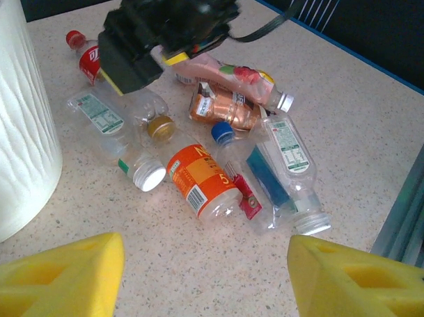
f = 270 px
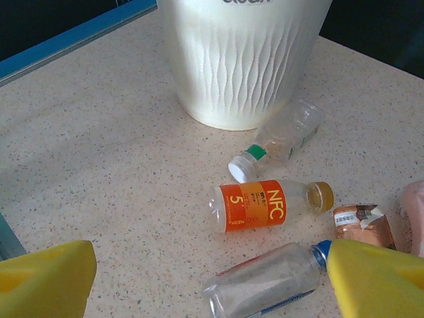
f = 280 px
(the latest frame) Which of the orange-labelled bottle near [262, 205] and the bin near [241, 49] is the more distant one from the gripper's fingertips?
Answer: the bin
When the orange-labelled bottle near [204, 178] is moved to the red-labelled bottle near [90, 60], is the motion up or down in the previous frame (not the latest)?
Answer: up
